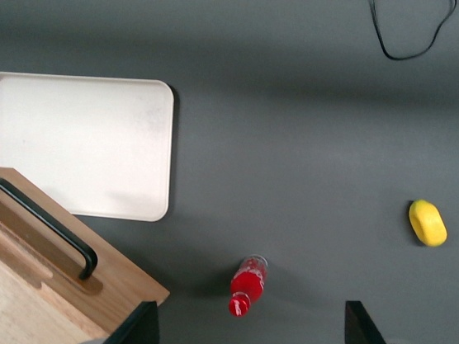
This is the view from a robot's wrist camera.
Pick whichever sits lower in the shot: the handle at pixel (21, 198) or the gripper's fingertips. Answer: The gripper's fingertips.
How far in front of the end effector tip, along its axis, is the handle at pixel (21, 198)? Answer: 19.4 cm.
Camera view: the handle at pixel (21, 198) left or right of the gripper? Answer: Left.
